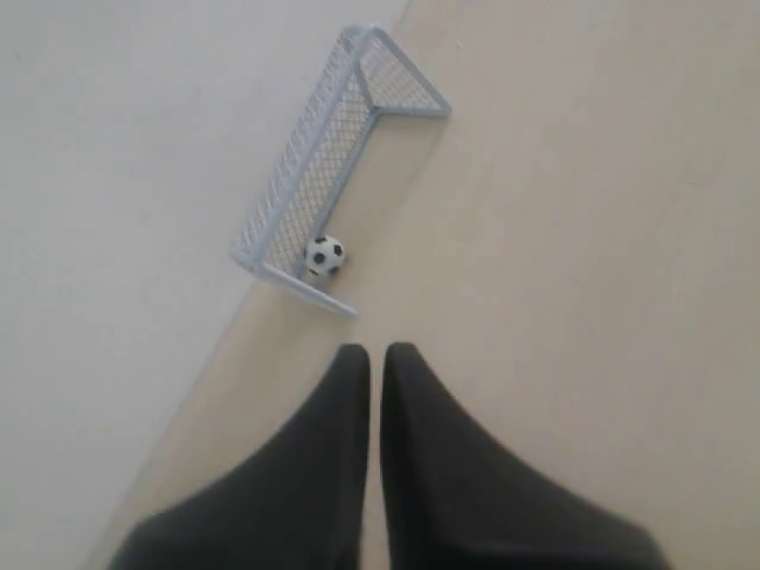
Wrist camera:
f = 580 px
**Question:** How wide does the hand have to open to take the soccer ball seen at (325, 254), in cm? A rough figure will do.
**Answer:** ~3 centimeters

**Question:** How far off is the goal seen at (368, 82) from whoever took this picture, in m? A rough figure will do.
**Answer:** ~0.52 meters

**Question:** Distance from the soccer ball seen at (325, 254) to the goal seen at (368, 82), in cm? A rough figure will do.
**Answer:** ~16 centimeters

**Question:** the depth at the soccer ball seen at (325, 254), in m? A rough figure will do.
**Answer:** ~0.51 meters

